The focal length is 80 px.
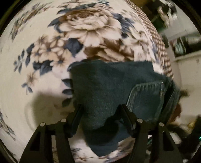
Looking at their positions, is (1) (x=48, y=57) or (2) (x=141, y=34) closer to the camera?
(1) (x=48, y=57)

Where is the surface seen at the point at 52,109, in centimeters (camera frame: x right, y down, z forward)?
(-11.3, 5.9, 14.7)

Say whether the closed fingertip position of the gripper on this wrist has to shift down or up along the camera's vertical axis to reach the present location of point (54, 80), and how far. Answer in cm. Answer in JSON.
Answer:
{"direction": "up", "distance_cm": 4.5}

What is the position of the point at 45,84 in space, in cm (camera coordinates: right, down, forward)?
(-13.0, -0.1, 14.4)

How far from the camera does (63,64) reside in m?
0.159

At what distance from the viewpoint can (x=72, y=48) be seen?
0.542 feet

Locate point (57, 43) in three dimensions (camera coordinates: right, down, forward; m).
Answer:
(-0.114, -0.109, 0.152)

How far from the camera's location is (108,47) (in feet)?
0.643

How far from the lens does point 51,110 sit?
14.5cm

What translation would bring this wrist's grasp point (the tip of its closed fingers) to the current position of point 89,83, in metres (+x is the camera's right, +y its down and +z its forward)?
(-0.020, -0.038, 0.004)

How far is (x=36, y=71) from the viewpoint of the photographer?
135mm

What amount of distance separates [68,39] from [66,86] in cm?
12.3

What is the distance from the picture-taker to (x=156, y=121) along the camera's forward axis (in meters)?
0.147

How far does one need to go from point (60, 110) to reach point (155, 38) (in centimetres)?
50.9

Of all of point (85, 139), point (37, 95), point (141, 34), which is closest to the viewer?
point (37, 95)

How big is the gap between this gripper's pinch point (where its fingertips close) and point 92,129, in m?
0.052

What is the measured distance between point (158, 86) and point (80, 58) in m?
0.212

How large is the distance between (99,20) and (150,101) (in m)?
0.289

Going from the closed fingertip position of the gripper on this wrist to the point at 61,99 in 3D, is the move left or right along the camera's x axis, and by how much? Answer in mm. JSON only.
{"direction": "left", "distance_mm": 90}

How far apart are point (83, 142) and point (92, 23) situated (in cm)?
36.3

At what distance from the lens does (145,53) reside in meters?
0.236

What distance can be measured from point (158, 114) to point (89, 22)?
1.105ft

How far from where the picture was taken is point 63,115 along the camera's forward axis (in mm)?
154

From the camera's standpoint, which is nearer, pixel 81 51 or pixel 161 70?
pixel 81 51

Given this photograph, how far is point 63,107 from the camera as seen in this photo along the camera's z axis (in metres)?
0.155

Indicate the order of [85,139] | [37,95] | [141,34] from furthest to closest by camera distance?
[141,34], [85,139], [37,95]
